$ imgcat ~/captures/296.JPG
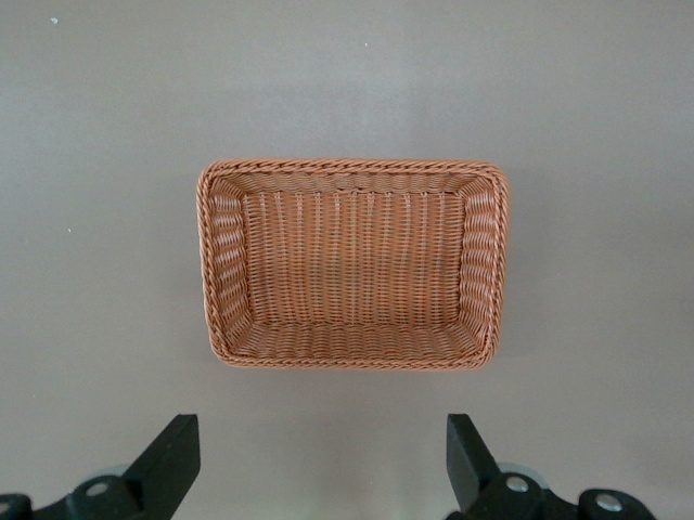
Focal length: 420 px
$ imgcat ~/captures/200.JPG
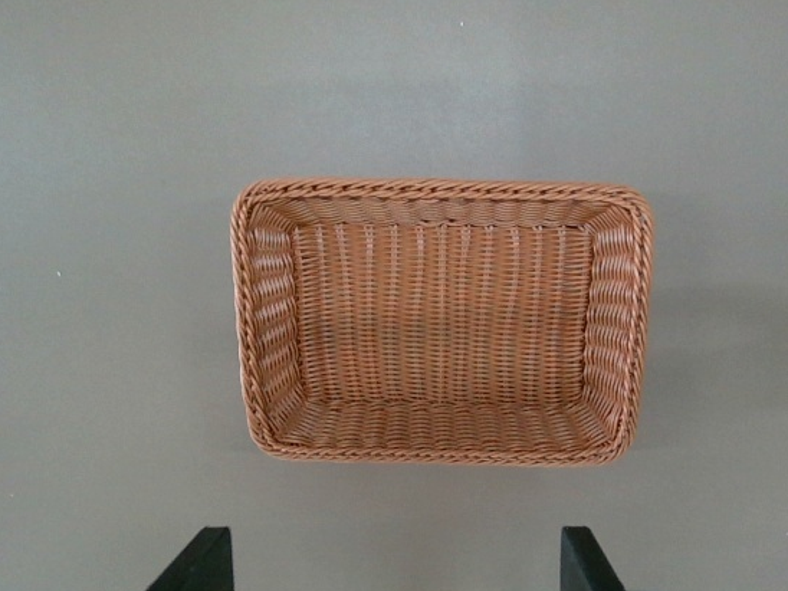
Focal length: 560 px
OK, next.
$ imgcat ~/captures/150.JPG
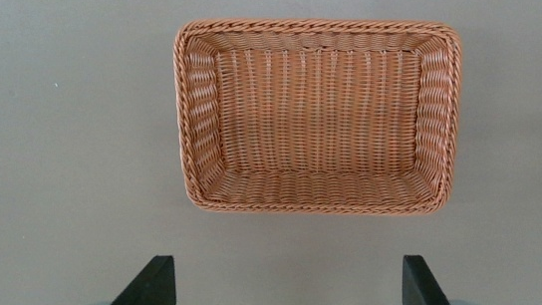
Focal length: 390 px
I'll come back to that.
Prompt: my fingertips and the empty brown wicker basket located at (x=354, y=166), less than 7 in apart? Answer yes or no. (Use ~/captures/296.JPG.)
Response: no

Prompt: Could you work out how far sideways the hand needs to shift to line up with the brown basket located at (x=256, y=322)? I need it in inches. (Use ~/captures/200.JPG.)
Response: left: 5.6 in

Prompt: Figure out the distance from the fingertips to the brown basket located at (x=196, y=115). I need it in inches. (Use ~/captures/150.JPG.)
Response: 14.3 in

